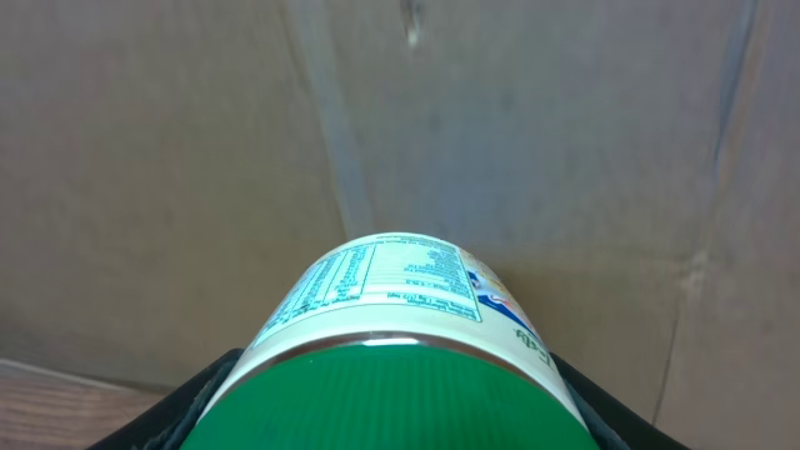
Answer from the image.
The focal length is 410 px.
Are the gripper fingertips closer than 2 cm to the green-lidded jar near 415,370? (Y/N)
N
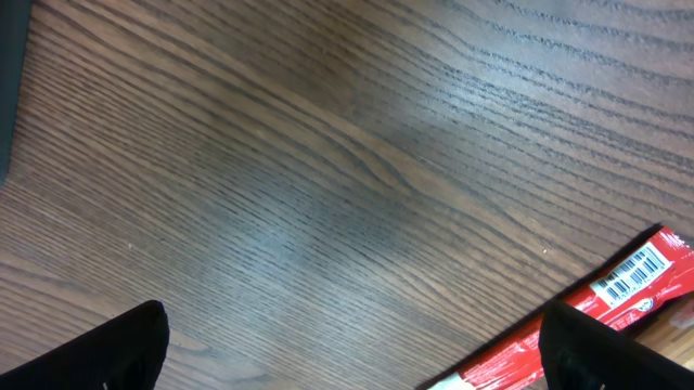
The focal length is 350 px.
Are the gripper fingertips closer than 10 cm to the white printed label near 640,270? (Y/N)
N
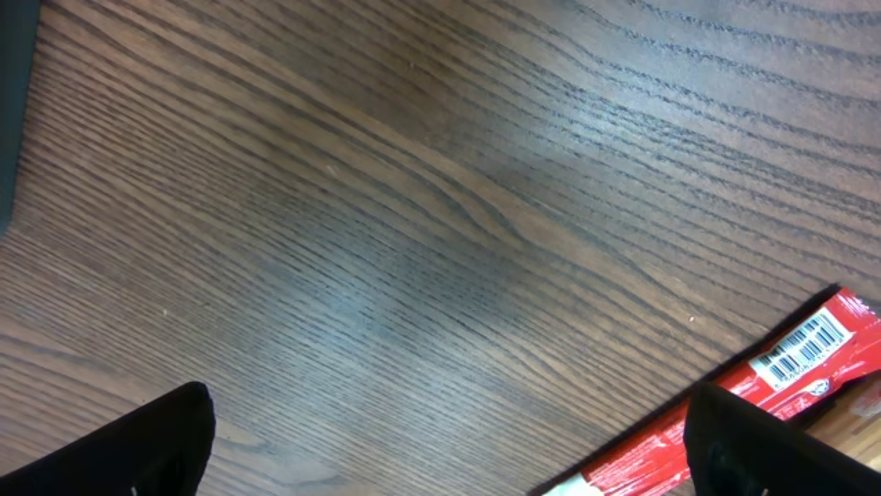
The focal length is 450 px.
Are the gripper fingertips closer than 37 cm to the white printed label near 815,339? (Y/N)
Y
